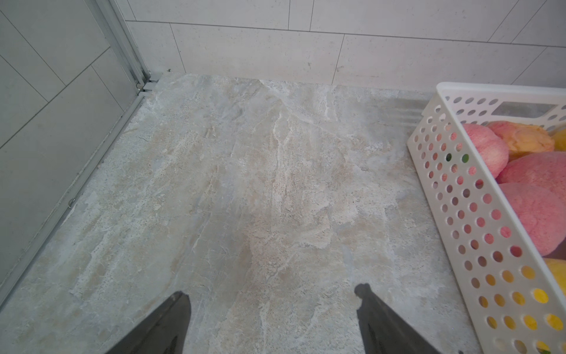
Input: Is it point (44, 95) or point (387, 316) that's farther from the camera?
Output: Point (44, 95)
Input: Range to point (217, 59)?
Output: 0.387 metres
Input: How far from point (246, 296) is point (354, 166)?
Output: 0.202 metres
Input: How far would I have to move to get from point (121, 102) to point (343, 47) in a straight line?
Output: 0.417 metres
Input: which is nearer, point (246, 296) or point (121, 102)
Output: Point (246, 296)
Input: Say which is nearer to the lens: point (354, 166) or point (343, 47).
Output: Point (354, 166)
Input: How far from point (217, 59) is point (44, 95)?
Output: 0.256 metres
